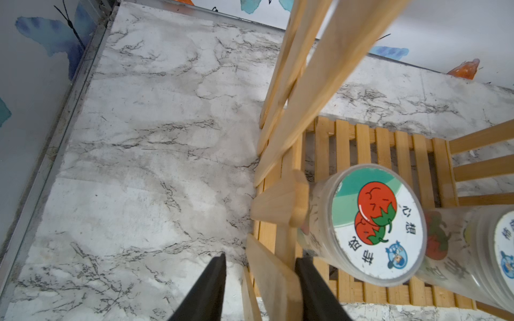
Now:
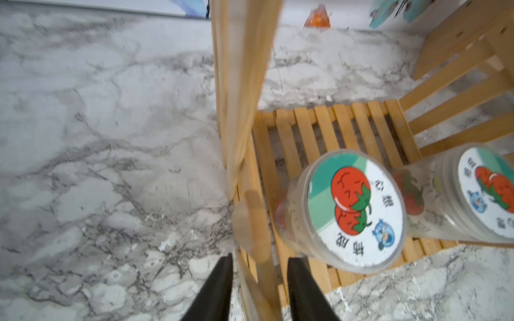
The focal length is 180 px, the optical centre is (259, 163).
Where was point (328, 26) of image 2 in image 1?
[471, 77]
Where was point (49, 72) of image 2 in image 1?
[250, 83]
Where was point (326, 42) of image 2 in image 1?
[469, 93]
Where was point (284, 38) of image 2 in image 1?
[431, 83]
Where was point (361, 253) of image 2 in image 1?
moved
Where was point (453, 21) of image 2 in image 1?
out of view
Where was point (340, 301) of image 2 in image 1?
out of view
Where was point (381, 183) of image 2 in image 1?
moved
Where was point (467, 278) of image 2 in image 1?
out of view
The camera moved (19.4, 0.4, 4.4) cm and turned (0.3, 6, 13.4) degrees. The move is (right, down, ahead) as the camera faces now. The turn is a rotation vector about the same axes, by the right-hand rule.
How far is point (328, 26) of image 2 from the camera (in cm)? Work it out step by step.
Same point in image 1: (471, 77)
Lens distortion: small, but non-square pixels can throw off triangulation
Depth by eye ≈ 34.3 cm
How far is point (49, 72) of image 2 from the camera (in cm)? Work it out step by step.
Same point in image 1: (250, 83)
Lens distortion: small, but non-square pixels can throw off triangulation
Depth by eye ≈ 22.3 cm
